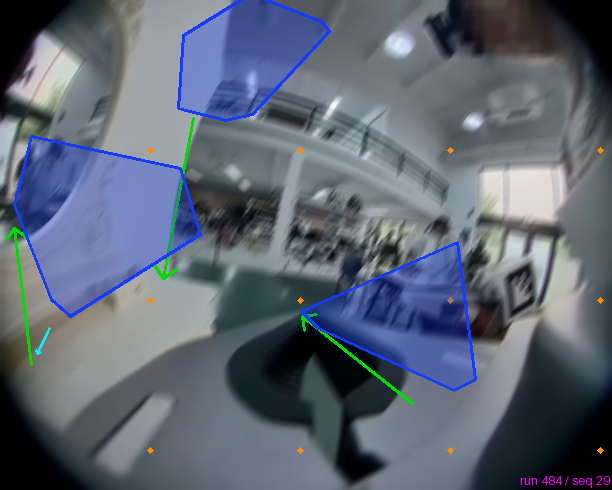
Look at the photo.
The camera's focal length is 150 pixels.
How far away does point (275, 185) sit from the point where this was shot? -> 4.5 m
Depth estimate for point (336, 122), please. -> 2.6 m
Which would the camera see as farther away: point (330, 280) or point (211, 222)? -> point (211, 222)
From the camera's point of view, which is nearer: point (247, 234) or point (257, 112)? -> point (257, 112)
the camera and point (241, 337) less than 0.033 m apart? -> no
